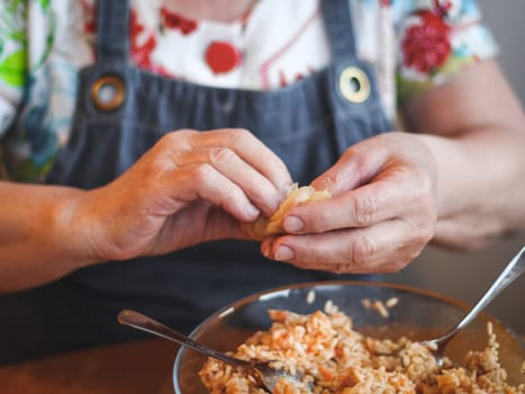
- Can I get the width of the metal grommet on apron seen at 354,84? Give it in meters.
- 0.034 metres
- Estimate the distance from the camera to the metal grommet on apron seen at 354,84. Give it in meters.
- 0.904 metres
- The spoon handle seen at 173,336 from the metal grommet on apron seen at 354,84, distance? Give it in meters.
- 0.355 metres
